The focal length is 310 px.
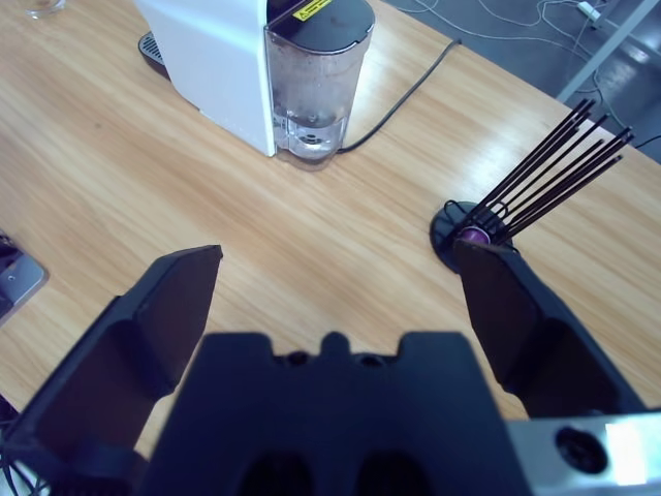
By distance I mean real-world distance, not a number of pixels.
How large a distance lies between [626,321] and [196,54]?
2.029ft

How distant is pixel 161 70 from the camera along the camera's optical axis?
0.43 metres

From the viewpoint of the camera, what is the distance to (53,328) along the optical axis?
306 mm

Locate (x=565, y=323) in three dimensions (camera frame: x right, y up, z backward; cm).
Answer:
(5.1, -1.4, -6.9)

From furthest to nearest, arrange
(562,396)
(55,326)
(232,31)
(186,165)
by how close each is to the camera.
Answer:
(186,165) → (55,326) → (232,31) → (562,396)

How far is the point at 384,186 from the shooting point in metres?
0.42

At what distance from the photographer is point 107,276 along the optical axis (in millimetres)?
332

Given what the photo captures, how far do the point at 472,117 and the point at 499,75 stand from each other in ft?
0.41

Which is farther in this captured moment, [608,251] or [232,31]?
[608,251]

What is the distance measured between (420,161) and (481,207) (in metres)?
0.13

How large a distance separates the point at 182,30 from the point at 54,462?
40.3 centimetres

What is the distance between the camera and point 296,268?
14.35 inches

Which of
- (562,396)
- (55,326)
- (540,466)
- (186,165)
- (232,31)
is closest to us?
(540,466)

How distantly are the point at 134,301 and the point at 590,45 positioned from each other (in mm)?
2904

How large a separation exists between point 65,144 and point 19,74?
6.49 inches

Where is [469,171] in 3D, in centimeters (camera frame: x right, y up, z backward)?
(19.3, 13.4, -45.2)

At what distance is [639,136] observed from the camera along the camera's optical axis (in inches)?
65.87

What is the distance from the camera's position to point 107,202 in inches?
14.29

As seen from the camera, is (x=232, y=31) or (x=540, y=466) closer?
(x=540, y=466)

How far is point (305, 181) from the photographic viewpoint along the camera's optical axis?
41.0cm

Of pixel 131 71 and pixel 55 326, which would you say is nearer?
pixel 55 326

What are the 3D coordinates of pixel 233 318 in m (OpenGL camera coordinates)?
(-0.113, -0.062, -0.333)

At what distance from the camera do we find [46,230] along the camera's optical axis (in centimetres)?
34.1
